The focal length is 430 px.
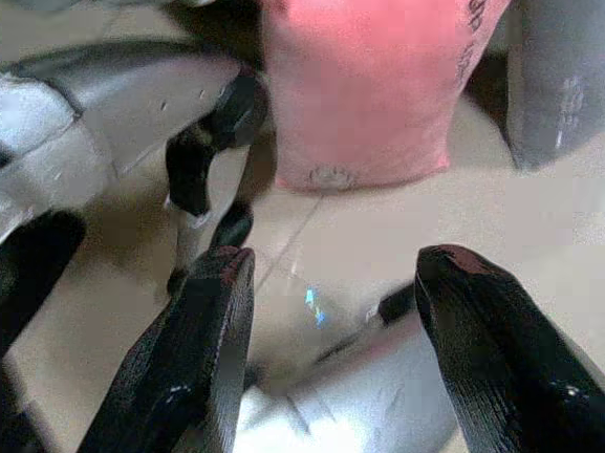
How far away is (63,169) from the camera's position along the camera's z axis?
28.0cm

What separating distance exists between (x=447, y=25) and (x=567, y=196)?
1.168 feet

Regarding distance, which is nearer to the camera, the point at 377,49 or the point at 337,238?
the point at 377,49

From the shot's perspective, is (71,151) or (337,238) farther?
(337,238)

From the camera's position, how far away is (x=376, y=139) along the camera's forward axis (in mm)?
535

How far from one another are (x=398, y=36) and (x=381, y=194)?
0.945ft

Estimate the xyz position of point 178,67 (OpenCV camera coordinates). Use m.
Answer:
(-0.104, -0.133, 0.357)

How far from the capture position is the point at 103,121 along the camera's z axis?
0.300 meters

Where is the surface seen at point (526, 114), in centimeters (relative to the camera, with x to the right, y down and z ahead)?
(29.9, -14.9, 56.9)

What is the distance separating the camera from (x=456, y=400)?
85 millimetres

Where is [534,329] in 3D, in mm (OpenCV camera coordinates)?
(35, 16, 65)

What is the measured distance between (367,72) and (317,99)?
0.062 metres

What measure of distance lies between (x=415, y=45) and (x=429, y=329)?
0.389m

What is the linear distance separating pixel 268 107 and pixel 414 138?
0.643ft

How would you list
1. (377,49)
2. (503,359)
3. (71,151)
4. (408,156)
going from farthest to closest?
(408,156) > (377,49) > (71,151) > (503,359)

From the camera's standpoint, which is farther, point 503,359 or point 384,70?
point 384,70

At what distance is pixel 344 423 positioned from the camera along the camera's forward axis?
0.526ft

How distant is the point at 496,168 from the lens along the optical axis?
2.115 ft

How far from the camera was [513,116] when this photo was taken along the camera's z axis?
59.5 centimetres

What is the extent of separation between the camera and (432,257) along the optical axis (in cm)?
9.2

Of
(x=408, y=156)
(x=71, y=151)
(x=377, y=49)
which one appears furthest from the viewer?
(x=408, y=156)

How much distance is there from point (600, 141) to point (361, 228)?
37.5cm

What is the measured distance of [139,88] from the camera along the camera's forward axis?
1.060ft
